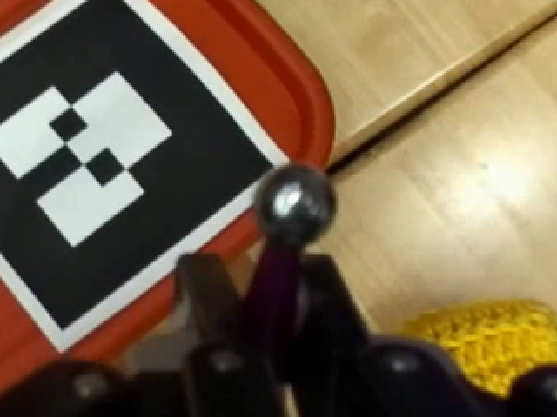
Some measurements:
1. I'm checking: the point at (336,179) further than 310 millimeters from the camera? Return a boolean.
True
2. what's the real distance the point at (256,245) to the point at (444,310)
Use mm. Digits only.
122
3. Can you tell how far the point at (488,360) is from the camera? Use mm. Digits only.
367
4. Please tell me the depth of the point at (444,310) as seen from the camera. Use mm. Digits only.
395
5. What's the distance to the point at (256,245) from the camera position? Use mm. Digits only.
299
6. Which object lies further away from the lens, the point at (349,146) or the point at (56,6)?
point at (349,146)
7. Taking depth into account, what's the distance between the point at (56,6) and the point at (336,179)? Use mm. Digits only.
173
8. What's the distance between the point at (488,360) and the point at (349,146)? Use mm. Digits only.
125
